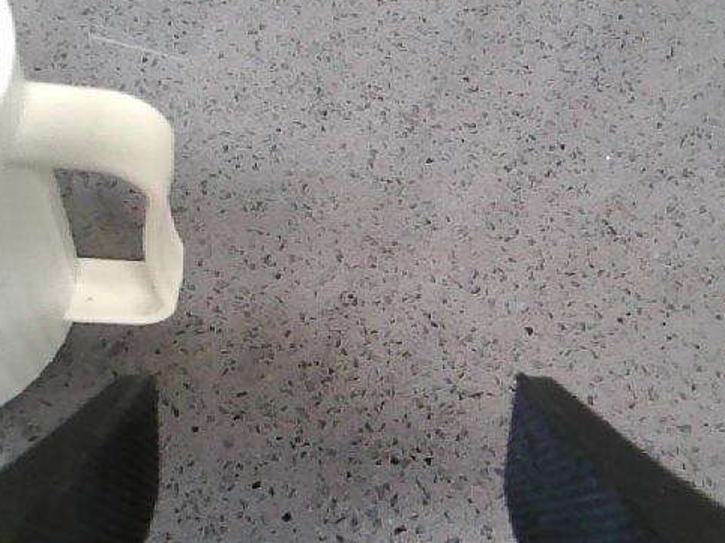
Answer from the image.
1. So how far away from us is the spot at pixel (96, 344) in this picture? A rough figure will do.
Roughly 20 centimetres
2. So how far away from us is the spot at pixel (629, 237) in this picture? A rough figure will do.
Roughly 25 centimetres
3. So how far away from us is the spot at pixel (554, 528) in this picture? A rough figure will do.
Roughly 10 centimetres
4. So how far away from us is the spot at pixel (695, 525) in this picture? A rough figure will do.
Roughly 8 centimetres
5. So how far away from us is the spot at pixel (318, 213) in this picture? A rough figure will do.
Roughly 23 centimetres
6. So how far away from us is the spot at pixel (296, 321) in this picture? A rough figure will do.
Roughly 22 centimetres
